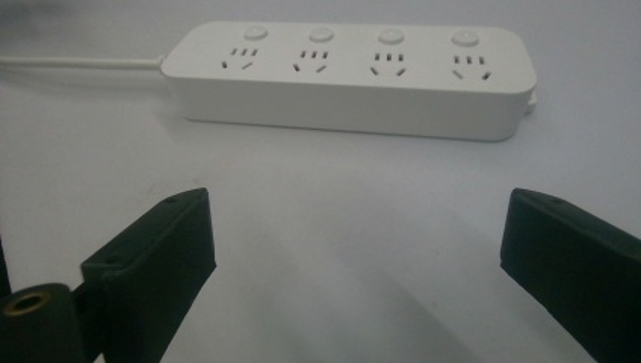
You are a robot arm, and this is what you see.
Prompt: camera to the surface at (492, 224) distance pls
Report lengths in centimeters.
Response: Somewhere near 14.8cm.

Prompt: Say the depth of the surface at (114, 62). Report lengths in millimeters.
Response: Approximately 215mm.

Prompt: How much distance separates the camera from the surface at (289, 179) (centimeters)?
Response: Close to 17.1cm.

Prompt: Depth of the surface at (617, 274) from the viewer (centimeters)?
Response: 6.2cm.

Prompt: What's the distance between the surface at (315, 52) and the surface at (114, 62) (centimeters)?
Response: About 13.6cm apart.

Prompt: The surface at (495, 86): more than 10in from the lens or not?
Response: no

